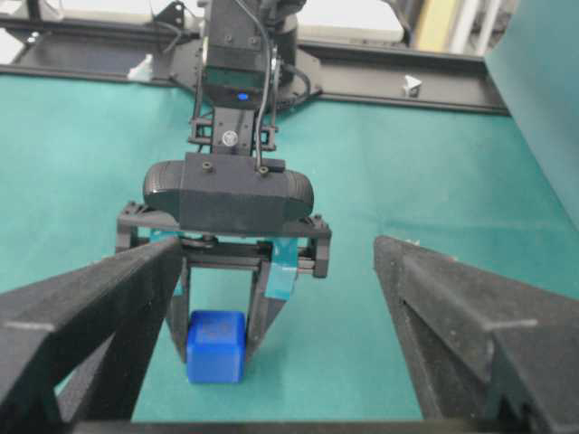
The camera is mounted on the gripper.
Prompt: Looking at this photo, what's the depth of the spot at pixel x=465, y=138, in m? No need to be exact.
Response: Roughly 0.74 metres from the viewpoint.

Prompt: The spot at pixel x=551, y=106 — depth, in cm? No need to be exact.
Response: About 68 centimetres from the camera.

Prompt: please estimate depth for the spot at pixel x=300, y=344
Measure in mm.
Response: 464 millimetres, roughly.

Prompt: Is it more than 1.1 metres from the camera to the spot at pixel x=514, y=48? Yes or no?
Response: no

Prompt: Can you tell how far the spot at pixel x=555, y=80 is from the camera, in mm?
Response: Maybe 681 millimetres.

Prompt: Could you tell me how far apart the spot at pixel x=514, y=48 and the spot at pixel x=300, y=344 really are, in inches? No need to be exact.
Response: ~21 inches

